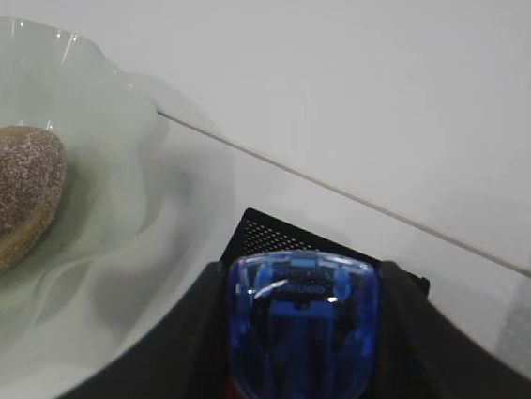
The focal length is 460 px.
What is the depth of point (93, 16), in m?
0.378
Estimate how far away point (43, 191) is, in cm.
24.4
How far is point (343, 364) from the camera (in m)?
0.102
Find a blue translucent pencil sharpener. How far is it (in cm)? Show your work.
Pixel: (303, 307)
Endpoints: (229, 335), (375, 335)
Size in pixels = 375 - 229 = 146 px
Physical size ≈ 3.3 cm
Depth = focal length · physical size / size in pixels = 460 · 3.3 / 146 = 10.4 cm
